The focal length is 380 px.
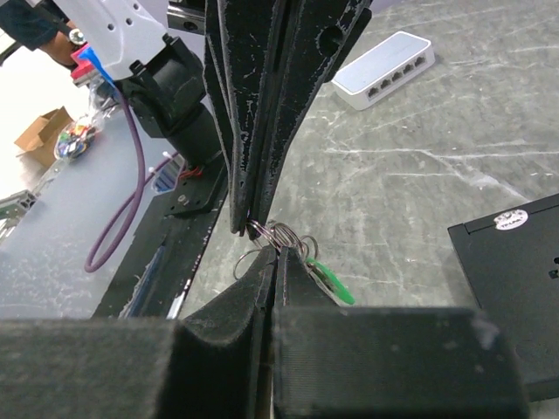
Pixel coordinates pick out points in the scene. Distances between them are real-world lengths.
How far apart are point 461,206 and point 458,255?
6.4cm

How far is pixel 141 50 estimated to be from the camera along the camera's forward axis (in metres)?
0.377

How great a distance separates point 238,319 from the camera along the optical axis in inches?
3.00

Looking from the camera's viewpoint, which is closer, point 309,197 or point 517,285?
point 517,285

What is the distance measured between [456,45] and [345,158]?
18.5 centimetres

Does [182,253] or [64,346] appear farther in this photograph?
[182,253]

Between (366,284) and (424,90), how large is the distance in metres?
0.227

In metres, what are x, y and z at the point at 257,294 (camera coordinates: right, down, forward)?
(-0.005, 0.021, 0.093)

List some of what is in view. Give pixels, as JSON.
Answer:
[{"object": "green key", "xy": [328, 279]}]

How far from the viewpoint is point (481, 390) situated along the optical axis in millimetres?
29

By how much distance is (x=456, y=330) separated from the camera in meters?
0.032

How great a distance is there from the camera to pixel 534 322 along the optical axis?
0.586ft

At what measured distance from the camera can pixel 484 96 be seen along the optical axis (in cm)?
33.4

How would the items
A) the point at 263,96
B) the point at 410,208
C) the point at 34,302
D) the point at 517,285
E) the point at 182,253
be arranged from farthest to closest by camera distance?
1. the point at 34,302
2. the point at 182,253
3. the point at 410,208
4. the point at 517,285
5. the point at 263,96

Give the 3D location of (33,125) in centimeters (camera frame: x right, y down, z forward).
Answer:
(-162.2, -55.7, 255.6)

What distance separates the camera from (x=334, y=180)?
36.2 centimetres

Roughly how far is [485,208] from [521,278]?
0.078 meters

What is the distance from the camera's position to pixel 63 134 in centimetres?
84.8
